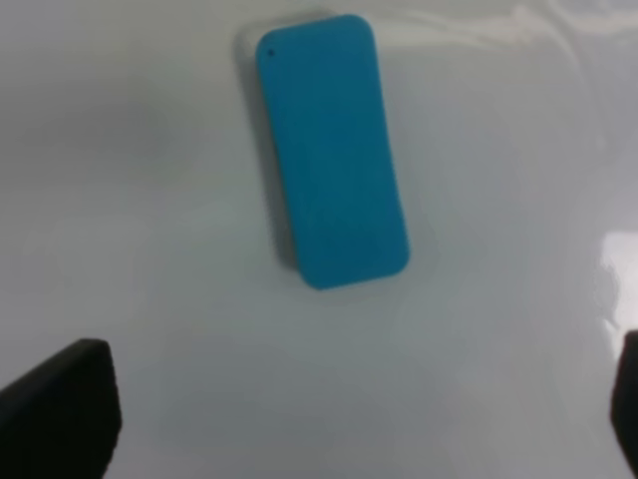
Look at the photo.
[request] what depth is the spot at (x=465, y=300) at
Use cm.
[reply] ~26.9cm
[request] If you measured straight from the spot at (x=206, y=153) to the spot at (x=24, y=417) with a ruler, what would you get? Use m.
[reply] ~0.172m
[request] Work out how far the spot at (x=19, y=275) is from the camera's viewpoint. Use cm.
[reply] ~25.4cm
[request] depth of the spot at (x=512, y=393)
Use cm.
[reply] ~27.6cm
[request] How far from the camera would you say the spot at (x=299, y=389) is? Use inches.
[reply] ~10.6in
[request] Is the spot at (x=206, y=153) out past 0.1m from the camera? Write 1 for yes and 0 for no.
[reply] 1
